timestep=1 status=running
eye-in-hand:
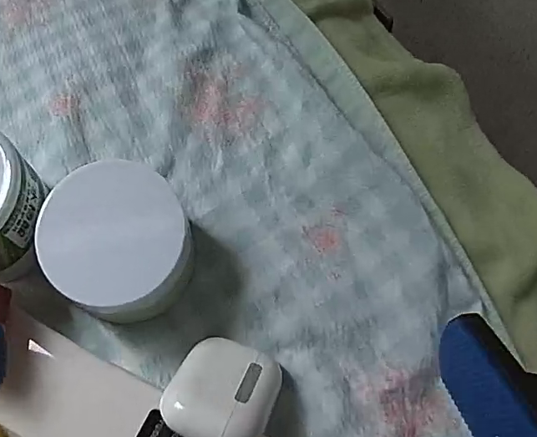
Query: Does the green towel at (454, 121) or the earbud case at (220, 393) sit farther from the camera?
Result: In terms of distance to the camera, between the green towel at (454, 121) and the earbud case at (220, 393) the larger belongs to the green towel.
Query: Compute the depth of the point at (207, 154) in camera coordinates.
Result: Measured from the camera, the point at (207, 154) is 25.6 cm away.
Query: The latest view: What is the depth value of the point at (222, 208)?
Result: The z-distance from the camera to the point at (222, 208) is 24.6 cm.
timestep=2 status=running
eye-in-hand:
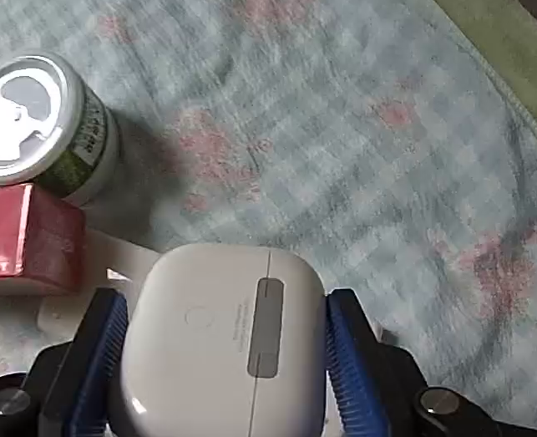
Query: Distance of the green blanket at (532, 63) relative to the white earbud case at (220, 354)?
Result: From the white earbud case at (220, 354) to the green blanket at (532, 63) it is 23.6 cm.
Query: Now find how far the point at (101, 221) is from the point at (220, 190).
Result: The point at (220, 190) and the point at (101, 221) sit about 5.8 cm from each other.
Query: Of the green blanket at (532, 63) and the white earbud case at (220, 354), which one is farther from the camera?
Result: Of the white earbud case at (220, 354) and the green blanket at (532, 63), the one farther from the camera is the green blanket.
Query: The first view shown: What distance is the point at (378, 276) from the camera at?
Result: Relative to the camera, the point at (378, 276) sits at a depth of 23.4 cm.
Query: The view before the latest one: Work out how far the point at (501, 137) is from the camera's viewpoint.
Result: The depth of the point at (501, 137) is 45.1 cm.
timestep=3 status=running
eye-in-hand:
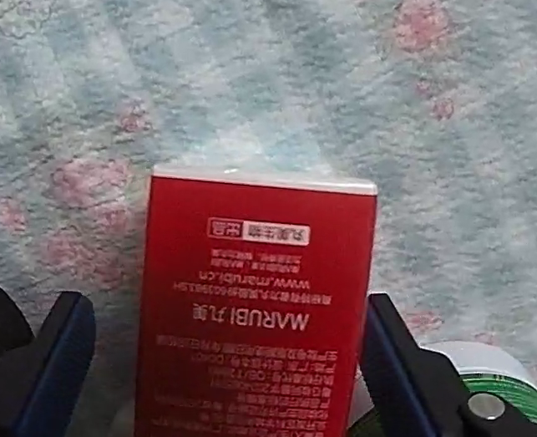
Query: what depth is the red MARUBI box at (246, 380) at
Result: The distance between the lens and the red MARUBI box at (246, 380) is 9.2 cm.
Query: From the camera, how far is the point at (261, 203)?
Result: The point at (261, 203) lies at roughly 8.8 cm from the camera.
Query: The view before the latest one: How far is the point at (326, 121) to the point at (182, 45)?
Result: The point at (182, 45) lies at a distance from the point at (326, 121) of about 8.7 cm.
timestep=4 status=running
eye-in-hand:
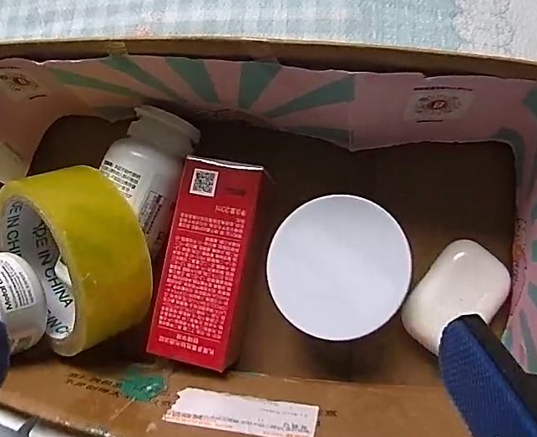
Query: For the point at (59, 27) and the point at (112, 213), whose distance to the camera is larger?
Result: Comparing the point at (112, 213) and the point at (59, 27), the more distant object is the point at (59, 27).
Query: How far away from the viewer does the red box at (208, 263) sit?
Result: In camera coordinates, the red box at (208, 263) has a depth of 24.9 cm.
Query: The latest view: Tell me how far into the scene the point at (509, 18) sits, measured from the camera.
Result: The depth at the point at (509, 18) is 26.7 cm.
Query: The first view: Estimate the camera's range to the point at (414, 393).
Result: The point at (414, 393) lies at roughly 21.7 cm from the camera.
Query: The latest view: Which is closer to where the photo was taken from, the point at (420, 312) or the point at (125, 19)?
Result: Of the point at (420, 312) and the point at (125, 19), nearest the camera position is the point at (420, 312).
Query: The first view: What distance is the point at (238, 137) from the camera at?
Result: Judging by eye, the point at (238, 137) is 25.8 cm from the camera.
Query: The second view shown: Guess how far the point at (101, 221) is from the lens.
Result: The depth of the point at (101, 221) is 23.5 cm.
